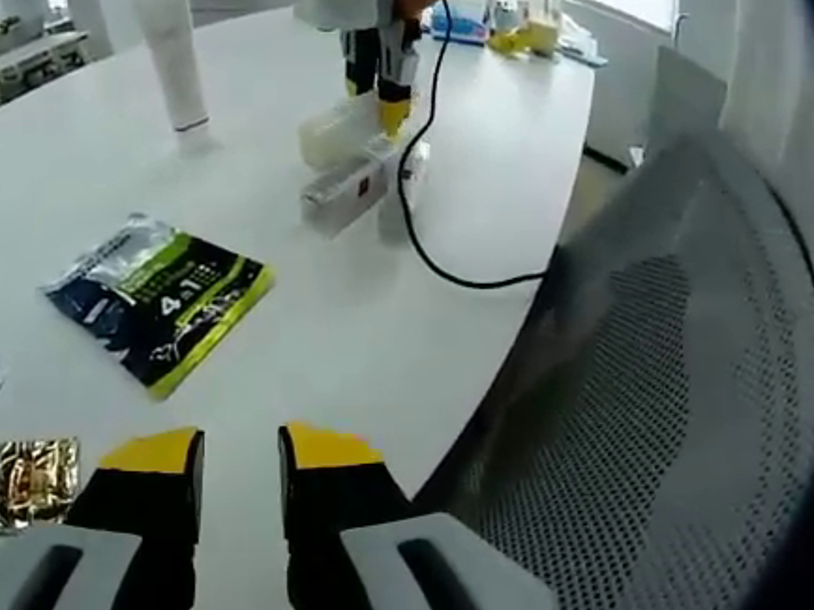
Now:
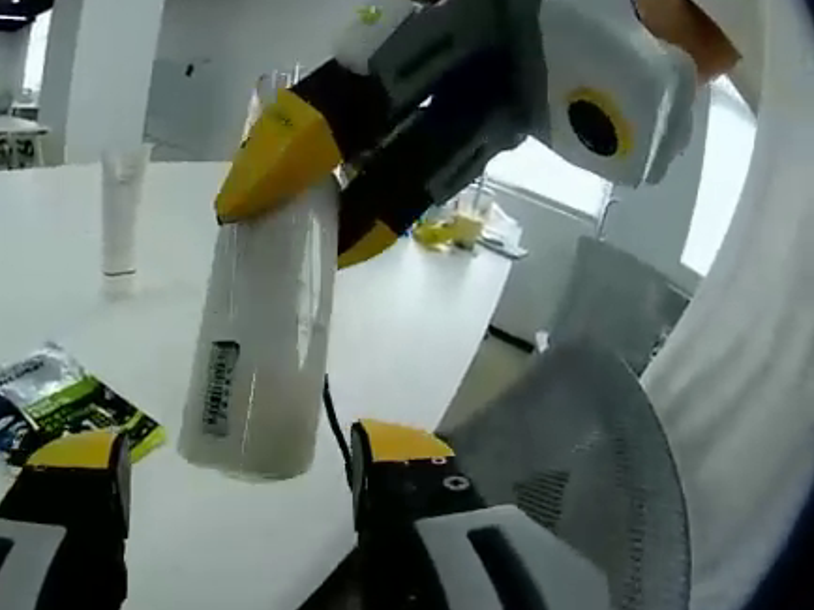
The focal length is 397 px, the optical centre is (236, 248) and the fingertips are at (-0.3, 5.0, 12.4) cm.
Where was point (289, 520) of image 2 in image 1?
[429, 338]
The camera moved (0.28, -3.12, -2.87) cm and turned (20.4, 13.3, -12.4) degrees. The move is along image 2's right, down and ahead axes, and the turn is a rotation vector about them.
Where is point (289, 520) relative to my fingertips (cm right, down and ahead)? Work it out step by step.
In image 1: (429, 338)
Lens distortion: too large to triangulate
Depth by eye ≈ 22.1 cm
Right of the camera ≈ 3.6 cm
Down from the camera ≈ 18.4 cm
From the fingertips = (right, down, depth) - fingertips = (3.6, 18.4, 22.1) - (-0.3, 5.0, 12.4) = (3.9, 13.4, 9.7) cm
Would the fingertips close on that exact spot? no
